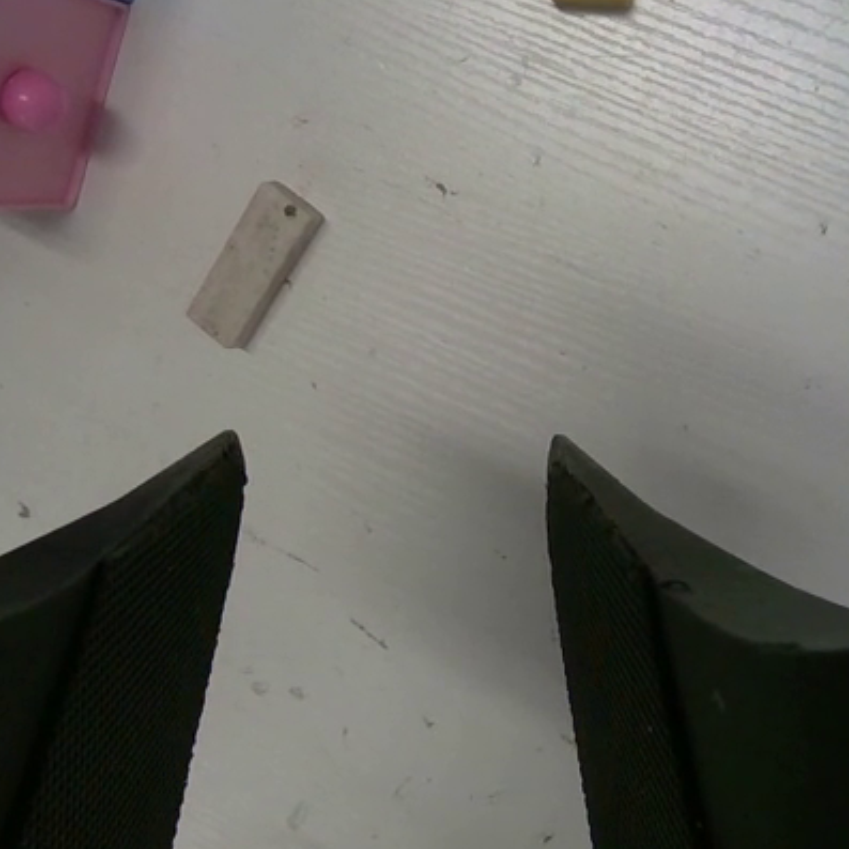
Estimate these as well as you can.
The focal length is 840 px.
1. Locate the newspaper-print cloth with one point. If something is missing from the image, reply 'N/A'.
N/A
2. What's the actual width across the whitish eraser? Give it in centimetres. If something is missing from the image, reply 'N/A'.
2.3 cm
